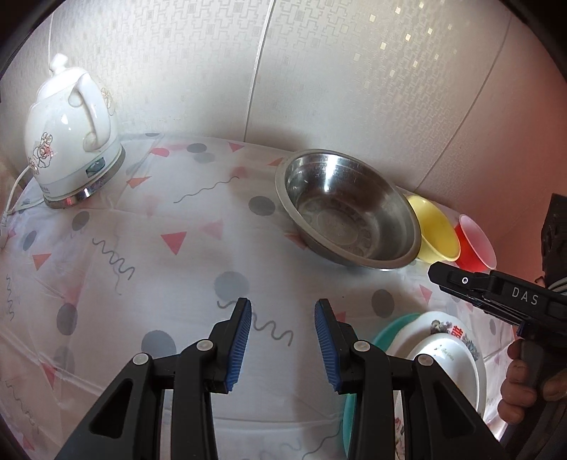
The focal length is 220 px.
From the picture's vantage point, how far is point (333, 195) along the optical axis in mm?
272

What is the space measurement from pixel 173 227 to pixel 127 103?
25.6cm

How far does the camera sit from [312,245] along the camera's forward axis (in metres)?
0.213

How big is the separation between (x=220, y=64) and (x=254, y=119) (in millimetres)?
107

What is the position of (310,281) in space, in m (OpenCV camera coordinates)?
(0.027, 0.033, 0.206)

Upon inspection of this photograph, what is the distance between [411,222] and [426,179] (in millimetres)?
279

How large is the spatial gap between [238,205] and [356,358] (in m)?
0.206

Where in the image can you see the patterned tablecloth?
(160, 248)

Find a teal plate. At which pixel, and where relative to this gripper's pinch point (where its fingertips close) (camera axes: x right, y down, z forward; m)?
[390, 329], offset (0.102, 0.042, 0.045)

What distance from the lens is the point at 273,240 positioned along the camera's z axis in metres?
0.223

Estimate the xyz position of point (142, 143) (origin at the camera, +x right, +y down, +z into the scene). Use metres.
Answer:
(-0.224, -0.167, 0.267)

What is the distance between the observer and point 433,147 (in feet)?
1.078

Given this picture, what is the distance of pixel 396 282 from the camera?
0.753 feet

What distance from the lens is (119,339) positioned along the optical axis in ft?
0.427

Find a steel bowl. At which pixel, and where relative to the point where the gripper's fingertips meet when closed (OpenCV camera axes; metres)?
[346,219], offset (0.082, -0.070, 0.137)

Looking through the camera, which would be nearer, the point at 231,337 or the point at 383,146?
the point at 231,337

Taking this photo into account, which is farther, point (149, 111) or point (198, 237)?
point (149, 111)

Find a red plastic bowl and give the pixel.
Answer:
(477, 244)

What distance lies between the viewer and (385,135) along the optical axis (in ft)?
1.048

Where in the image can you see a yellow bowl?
(436, 230)

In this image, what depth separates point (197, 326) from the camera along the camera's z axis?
0.158 meters

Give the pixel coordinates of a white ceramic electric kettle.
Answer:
[71, 134]

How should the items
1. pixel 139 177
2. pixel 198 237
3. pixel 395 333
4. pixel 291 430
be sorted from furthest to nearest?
pixel 139 177, pixel 198 237, pixel 395 333, pixel 291 430
